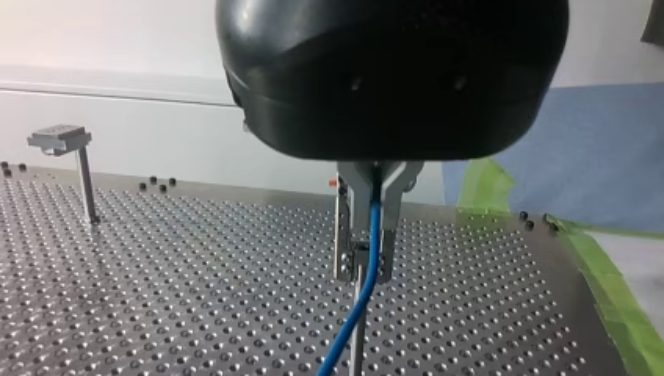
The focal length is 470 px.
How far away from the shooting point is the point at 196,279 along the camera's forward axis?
458 millimetres

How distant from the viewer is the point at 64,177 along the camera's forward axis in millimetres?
696

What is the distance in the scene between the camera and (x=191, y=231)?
55.5cm

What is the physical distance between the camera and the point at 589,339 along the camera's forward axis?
15.77 inches

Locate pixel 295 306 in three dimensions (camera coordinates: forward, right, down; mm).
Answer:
(423, -38, 92)

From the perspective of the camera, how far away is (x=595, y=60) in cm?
114.2

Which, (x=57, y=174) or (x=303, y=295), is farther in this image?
(x=57, y=174)

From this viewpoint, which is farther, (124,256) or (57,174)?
(57,174)

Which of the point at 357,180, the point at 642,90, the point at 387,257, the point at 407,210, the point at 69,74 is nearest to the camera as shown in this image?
the point at 357,180

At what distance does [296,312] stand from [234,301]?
0.191 ft

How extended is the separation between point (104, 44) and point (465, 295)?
1338 mm

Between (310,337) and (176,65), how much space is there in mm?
1196

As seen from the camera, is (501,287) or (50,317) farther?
(501,287)

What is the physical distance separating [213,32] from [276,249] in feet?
3.298

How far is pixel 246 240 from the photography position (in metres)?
0.538

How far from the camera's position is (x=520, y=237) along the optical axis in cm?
58.2

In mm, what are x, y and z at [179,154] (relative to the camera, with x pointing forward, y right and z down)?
(1184, -393, -121)

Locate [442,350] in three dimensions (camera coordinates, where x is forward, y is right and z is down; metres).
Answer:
(0.379, 0.083, 0.117)

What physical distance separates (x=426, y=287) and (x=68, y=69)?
135.4 centimetres

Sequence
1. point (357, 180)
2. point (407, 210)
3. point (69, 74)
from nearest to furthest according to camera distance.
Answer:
point (357, 180) < point (407, 210) < point (69, 74)

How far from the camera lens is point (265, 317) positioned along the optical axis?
0.406 m

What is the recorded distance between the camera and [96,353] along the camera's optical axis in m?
0.357

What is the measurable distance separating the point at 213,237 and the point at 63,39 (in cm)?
119.4
